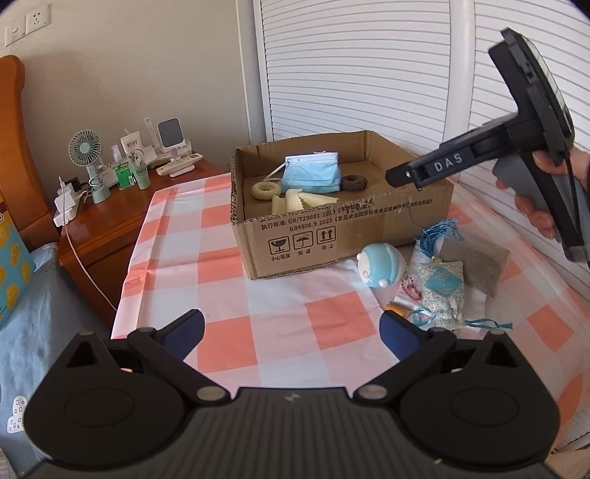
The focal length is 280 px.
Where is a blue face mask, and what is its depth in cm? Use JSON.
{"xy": [312, 173], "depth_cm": 39.4}
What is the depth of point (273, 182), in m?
0.42
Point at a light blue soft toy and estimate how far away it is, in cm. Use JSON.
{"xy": [382, 265], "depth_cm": 25.2}
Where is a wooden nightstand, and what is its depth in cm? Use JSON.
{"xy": [103, 231], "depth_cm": 51.3}
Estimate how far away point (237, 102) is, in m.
0.96
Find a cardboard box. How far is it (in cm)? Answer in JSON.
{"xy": [310, 238], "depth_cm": 27.6}
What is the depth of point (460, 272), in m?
0.24
